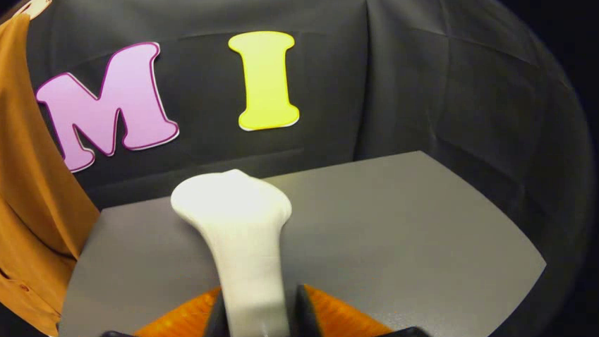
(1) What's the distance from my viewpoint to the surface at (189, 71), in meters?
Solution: Around 0.491 m.
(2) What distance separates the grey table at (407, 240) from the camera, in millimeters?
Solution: I'd say 205 mm.
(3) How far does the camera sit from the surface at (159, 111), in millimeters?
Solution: Approximately 504 mm.
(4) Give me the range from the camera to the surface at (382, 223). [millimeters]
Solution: Depth: 227 mm.
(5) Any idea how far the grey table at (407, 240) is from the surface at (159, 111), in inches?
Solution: Best guess: 24.0 in.
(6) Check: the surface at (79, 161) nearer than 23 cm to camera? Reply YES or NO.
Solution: NO
